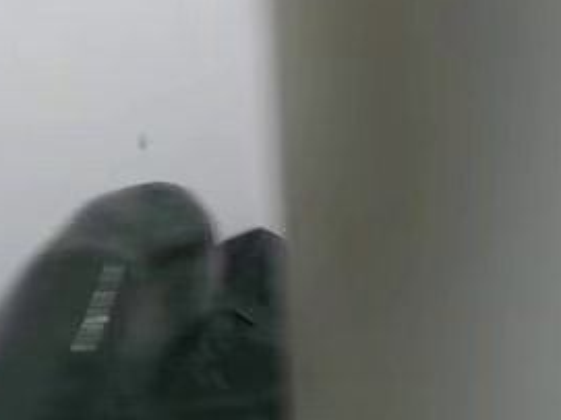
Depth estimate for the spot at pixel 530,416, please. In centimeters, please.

~6.5cm

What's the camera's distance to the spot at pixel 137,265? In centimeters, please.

~7.7cm

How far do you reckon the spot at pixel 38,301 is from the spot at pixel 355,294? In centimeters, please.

~2.7cm

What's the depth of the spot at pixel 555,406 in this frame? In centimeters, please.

~6.4cm

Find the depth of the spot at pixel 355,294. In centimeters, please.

~6.3cm

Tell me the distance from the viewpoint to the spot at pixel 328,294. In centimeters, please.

~6.4cm

